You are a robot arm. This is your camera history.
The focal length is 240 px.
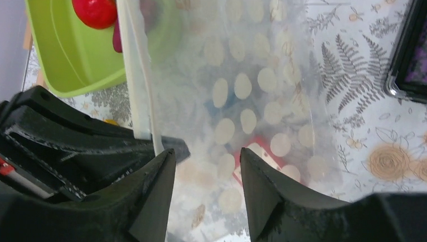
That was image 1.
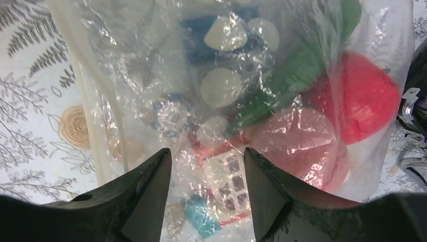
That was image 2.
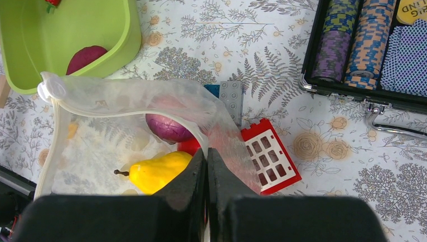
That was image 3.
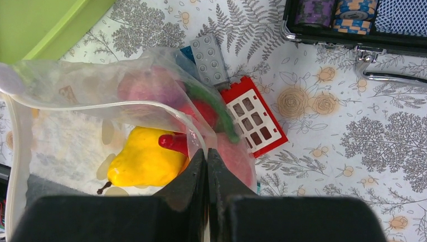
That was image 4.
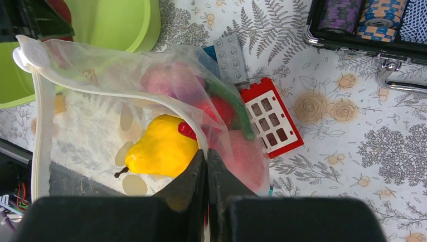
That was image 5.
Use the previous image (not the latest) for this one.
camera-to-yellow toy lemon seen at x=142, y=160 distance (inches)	9.6
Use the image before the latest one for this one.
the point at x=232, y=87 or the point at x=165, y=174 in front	point at x=165, y=174
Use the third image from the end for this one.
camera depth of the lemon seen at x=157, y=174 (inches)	10.2
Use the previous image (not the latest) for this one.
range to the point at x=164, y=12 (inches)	13.9
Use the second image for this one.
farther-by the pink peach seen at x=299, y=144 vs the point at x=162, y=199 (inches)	1.7
